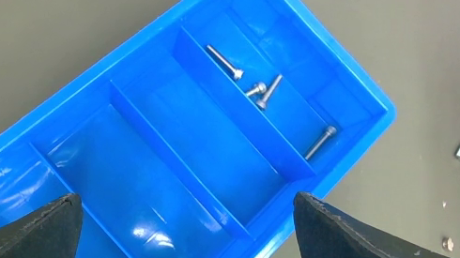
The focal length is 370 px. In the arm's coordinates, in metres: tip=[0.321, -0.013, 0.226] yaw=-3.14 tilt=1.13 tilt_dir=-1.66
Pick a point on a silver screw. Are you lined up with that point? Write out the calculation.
Silver screw: at (240, 71)
Where the gripper would land, going straight down: (146, 227)
Offset right in the image ≈ 0.092 m
Offset up in the image ≈ 0.161 m
Image right, in the arm's axes = (cos(yaw), sin(yaw)) = (cos(-3.14), sin(-3.14)) = (-1.000, -0.002)
Image up, in the arm's axes = (-sin(yaw), cos(yaw)) = (0.002, -1.000)
Move = offset right · image right + offset up · image up = 0.092 · (-1.000, -0.002) + 0.161 · (0.002, -1.000) = (-0.092, -0.161) m
New position = tip + move = (0.321, -0.013) + (-0.092, -0.161) = (0.229, -0.174) m
Distance to move = √((-0.092)² + (-0.161)²) = 0.185 m
Lined up (within 0.02 m)? 0.185 ≥ 0.02, so no
